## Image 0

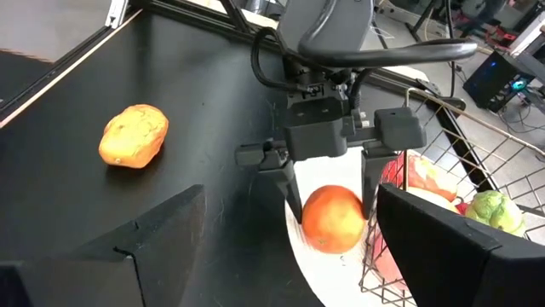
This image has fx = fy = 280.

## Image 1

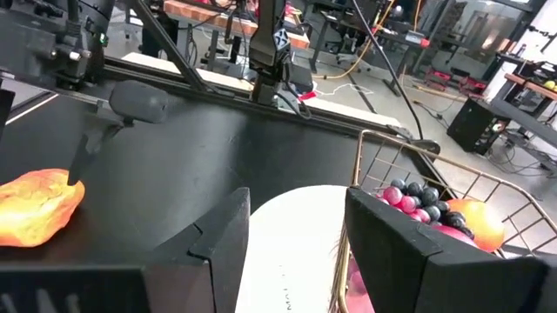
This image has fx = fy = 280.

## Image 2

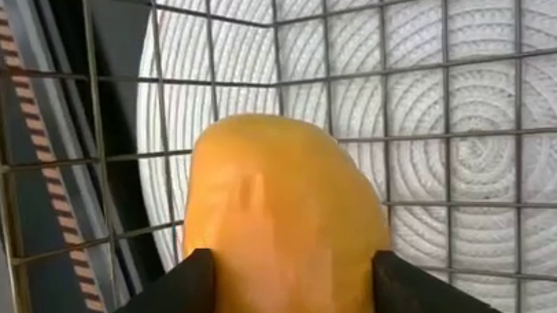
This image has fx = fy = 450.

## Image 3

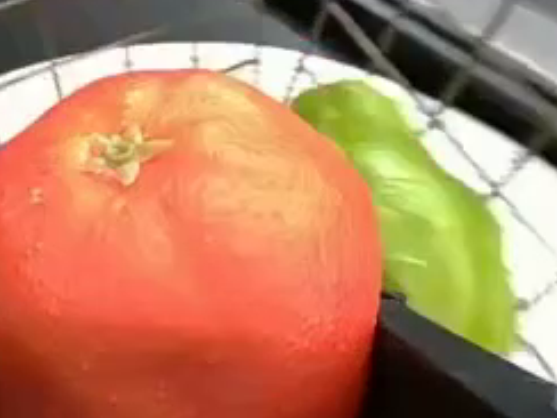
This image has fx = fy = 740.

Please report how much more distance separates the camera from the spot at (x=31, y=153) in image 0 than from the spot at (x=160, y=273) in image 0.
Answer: 22.8 cm
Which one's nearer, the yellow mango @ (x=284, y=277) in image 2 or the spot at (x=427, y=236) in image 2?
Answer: the yellow mango @ (x=284, y=277) in image 2
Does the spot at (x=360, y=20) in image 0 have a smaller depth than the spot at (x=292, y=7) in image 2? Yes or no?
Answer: yes
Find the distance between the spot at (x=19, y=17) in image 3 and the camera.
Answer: 33.7 cm
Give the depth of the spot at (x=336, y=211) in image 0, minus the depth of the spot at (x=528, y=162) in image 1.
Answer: -278.4 cm
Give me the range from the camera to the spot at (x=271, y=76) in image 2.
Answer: 22.3 cm
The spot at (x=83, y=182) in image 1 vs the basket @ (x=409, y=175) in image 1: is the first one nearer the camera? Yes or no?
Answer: yes
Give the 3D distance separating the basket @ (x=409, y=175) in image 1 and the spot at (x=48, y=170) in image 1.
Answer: 57.7 cm
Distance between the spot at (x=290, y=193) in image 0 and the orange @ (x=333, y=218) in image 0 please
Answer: 5.1 cm
